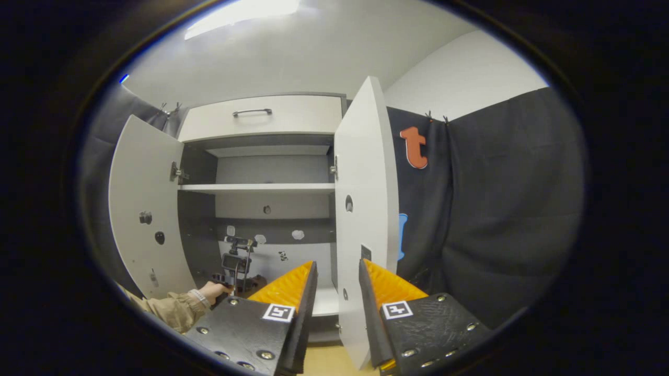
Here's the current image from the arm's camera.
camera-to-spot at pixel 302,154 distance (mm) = 660
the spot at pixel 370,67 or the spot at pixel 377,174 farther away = spot at pixel 370,67
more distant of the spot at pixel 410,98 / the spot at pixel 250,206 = spot at pixel 410,98
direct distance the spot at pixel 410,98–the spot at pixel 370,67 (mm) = 622
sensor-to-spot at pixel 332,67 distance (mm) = 1392
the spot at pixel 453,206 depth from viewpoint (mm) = 843
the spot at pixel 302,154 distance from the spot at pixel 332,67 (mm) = 1559
